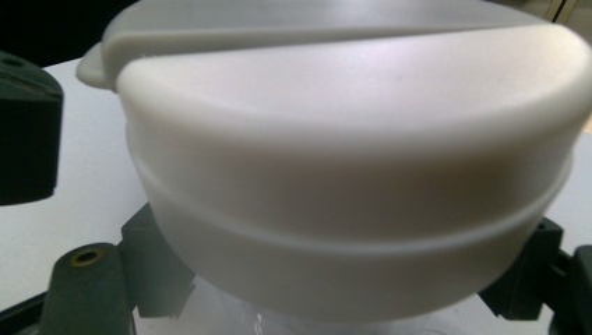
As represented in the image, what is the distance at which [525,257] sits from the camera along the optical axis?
0.234 feet

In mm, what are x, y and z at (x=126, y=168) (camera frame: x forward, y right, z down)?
(205, -115, 1)

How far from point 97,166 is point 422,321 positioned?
0.707 ft

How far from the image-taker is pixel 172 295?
7.1 cm

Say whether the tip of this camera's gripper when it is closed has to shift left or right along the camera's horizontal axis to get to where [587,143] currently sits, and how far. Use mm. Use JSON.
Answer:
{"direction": "right", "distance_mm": 210}

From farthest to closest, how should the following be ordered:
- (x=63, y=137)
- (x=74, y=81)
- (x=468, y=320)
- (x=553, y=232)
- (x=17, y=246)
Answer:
(x=74, y=81)
(x=63, y=137)
(x=17, y=246)
(x=468, y=320)
(x=553, y=232)

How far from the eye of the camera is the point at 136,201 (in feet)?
0.593

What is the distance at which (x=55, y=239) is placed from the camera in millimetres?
159

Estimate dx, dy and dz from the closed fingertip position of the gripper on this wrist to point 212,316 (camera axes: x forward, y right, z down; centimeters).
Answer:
(1.6, -4.4, 5.7)

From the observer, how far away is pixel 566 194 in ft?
0.605

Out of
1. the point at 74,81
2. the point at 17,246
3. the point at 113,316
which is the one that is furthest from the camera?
the point at 74,81

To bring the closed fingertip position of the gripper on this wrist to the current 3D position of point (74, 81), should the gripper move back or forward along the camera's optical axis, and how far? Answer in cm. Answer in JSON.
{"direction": "forward", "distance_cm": 20.7}

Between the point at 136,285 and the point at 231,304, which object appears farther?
the point at 231,304

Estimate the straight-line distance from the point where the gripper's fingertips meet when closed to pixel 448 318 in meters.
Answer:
0.082

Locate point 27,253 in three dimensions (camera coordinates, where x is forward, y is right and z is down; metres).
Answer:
(0.153, -0.136, 0.044)

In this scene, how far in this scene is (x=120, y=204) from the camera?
0.587ft

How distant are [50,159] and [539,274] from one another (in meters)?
0.109

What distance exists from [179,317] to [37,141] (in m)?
0.101

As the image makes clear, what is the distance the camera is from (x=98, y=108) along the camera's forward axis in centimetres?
27.1

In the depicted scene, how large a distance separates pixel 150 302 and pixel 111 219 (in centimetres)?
12.3

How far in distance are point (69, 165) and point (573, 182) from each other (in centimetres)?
33.5

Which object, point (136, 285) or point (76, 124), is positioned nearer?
point (136, 285)

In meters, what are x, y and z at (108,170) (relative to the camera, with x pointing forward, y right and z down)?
(0.203, -0.126, 0.003)

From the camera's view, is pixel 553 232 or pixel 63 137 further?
pixel 63 137

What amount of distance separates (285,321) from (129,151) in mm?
167

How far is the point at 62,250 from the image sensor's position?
0.503 ft

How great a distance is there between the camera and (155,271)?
68 mm
